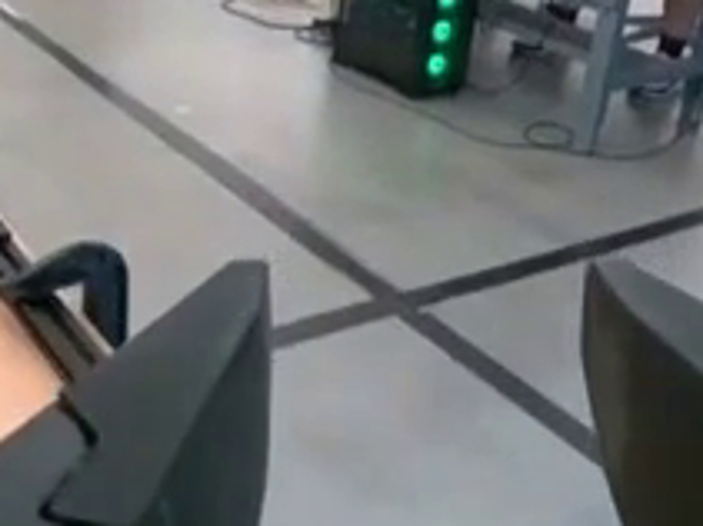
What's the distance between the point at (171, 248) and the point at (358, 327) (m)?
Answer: About 0.50 m
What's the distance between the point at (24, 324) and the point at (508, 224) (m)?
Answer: About 2.28 m
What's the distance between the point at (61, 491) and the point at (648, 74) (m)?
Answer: About 3.63 m
